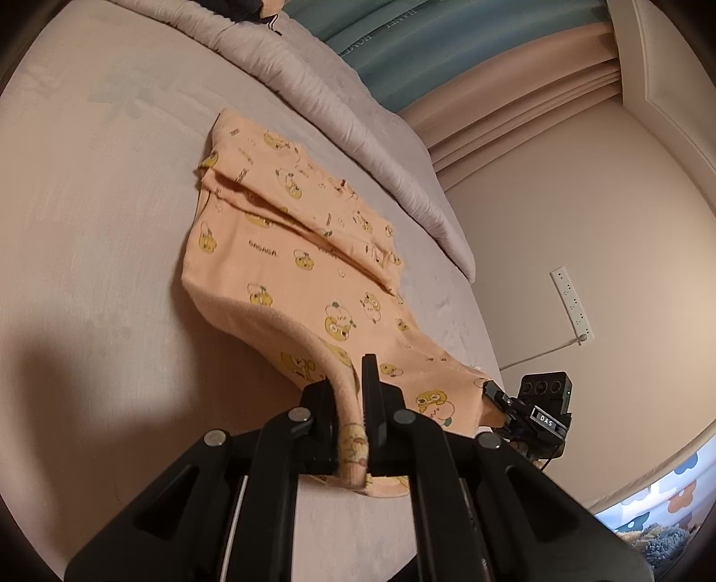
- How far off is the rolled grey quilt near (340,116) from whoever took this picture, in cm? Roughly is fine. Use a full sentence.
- The rolled grey quilt near (340,116) is at a depth of 50cm.
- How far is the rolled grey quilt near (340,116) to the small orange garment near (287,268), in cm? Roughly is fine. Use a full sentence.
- Going straight from the rolled grey quilt near (340,116) to the small orange garment near (287,268) covers 42cm.
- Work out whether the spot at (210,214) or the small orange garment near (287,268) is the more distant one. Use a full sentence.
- Measured from the camera, the farther of the spot at (210,214) and the small orange garment near (287,268) is the small orange garment near (287,268).
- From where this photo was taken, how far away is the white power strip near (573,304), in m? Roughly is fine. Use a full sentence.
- In this image, the depth of the white power strip near (573,304) is roughly 1.07m.
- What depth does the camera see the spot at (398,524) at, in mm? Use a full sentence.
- From where the picture was taken, the spot at (398,524) is about 201mm away.
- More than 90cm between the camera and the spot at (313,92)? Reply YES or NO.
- NO
